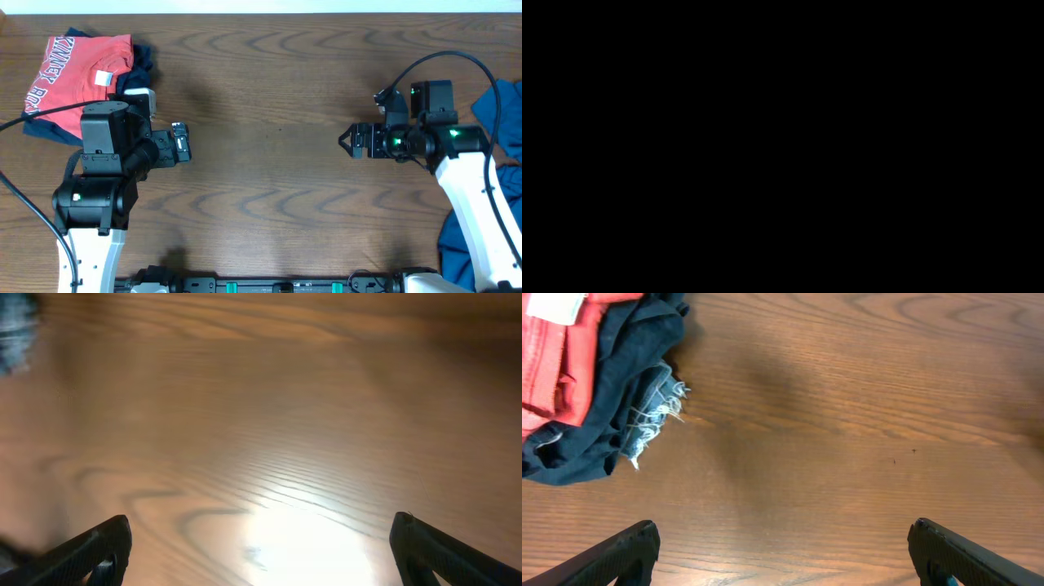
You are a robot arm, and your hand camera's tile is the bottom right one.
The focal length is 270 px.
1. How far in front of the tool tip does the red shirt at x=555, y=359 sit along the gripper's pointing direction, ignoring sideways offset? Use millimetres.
148
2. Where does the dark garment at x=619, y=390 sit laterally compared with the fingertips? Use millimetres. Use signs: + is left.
+161
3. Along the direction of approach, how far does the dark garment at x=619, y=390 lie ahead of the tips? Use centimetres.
18.0
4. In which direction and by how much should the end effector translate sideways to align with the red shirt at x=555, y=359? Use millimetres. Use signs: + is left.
+185
